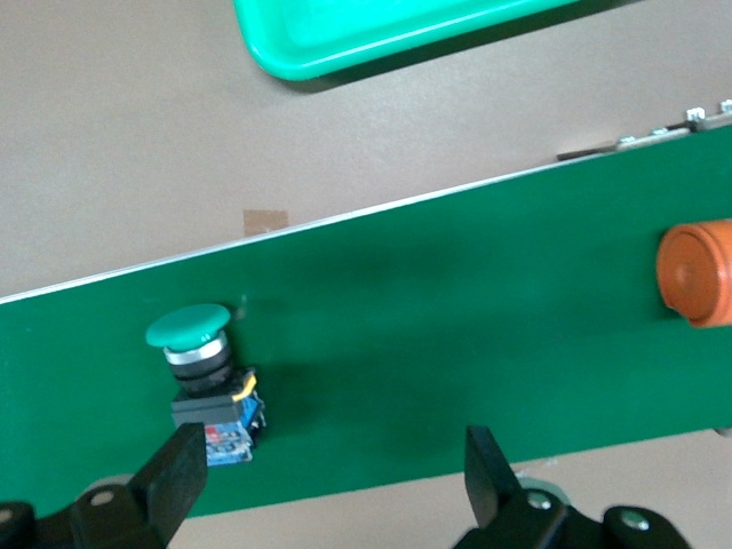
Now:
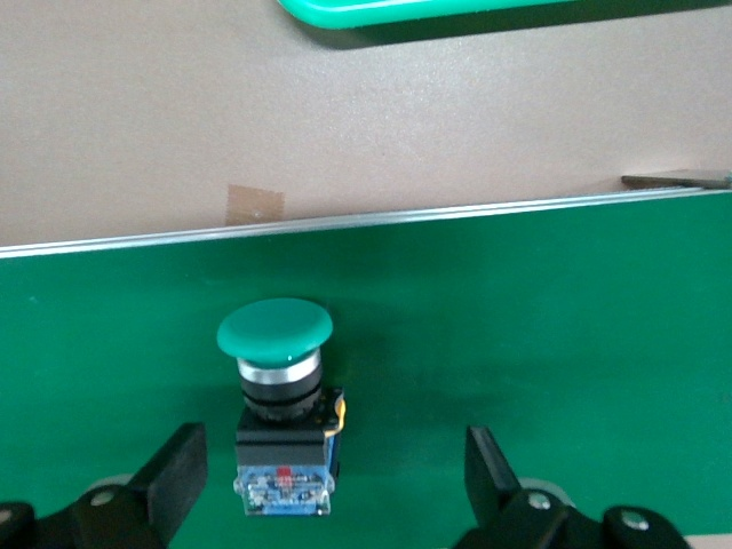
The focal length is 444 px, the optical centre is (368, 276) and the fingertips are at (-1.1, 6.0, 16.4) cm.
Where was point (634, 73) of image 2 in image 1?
[549, 72]
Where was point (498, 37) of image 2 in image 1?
[434, 62]
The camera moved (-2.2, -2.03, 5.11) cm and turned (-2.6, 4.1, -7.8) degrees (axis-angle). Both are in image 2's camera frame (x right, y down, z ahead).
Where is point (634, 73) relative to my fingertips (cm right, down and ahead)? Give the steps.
Match in image 1: (549, 72)
Lens distortion: small
Without the rotation = (549, 72) rotated by (2.6, -4.1, 7.8) degrees = (543, 78)
Parallax in x = 543 - 634 = -91 px
Pixels from centre = 543 - 368 = 175 px
Depth = (focal length · move right - pixels from centre · move ahead) / parallax = (444 · (-2.2) - 175 · 5.11) / (-91) = (-976.8 - 894.25) / (-91) = -1871.05 / (-91) = 20.6 cm
Right of the camera ≈ 12.5 cm
Down from the camera ≈ -9.5 cm
From the fingertips = (right, down, depth) - fingertips = (12.5, -9.5, 20.6) - (-1.1, 6.0, 16.4) = (13.6, -15.5, 4.2) cm
Between the fingers? no
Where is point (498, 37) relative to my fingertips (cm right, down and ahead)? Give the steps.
Match in image 1: (434, 62)
Lens distortion: small
Without the rotation = (434, 62) rotated by (2.6, -4.1, 7.8) degrees = (433, 48)
Parallax in x = 433 - 498 = -65 px
Pixels from centre = 433 - 368 = 65 px
Depth = (focal length · move right - pixels from centre · move ahead) / parallax = (444 · (-2.2) - 65 · 5.11) / (-65) = (-976.8 - 332.15) / (-65) = -1308.95 / (-65) = 20.1 cm
Right of the camera = (x - centre x) · depth / focal length = (498 - 368) · 20.1 / 444 = 5.9 cm
Down from the camera = (y - centre y) · depth / focal length = (37 - 276) · 20.1 / 444 = -10.8 cm
From the fingertips = (right, down, depth) - fingertips = (5.9, -10.8, 20.1) - (-1.1, 6.0, 16.4) = (7.0, -16.8, 3.7) cm
Between the fingers? no
